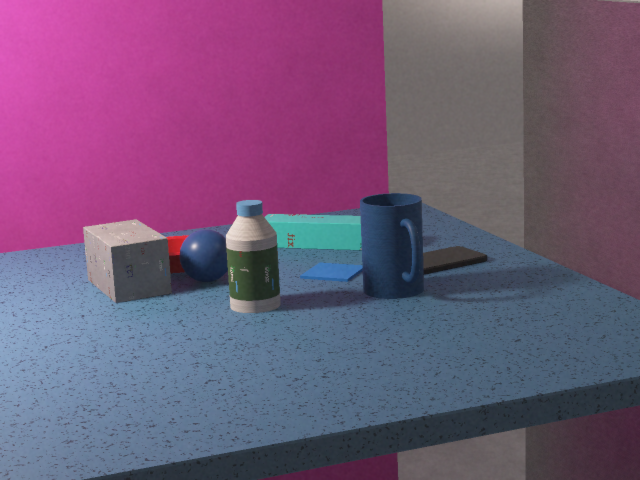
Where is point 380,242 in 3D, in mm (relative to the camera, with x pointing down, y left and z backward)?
(3, -71, -1462)

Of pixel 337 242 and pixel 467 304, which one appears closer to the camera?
pixel 467 304

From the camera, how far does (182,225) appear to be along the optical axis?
202.2 centimetres

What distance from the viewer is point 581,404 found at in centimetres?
117.4

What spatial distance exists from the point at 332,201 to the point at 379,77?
22.2 cm

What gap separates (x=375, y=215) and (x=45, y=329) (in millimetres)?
401

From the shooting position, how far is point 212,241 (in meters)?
1.55

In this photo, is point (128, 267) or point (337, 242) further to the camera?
point (337, 242)

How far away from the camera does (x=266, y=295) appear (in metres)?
1.45

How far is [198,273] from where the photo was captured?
1.56 metres

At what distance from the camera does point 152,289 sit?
1.53 m

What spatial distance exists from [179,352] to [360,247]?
44.3cm

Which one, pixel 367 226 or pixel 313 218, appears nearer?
pixel 367 226

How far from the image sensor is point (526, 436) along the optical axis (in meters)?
2.17

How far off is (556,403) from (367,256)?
380mm

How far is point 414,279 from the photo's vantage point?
56.93 inches

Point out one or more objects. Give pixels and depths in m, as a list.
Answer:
- mug [392,245]: 1.459 m
- box [127,260]: 1.505 m

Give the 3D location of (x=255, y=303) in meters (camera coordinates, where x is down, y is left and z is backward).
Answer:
(0.073, 0.075, -1.443)
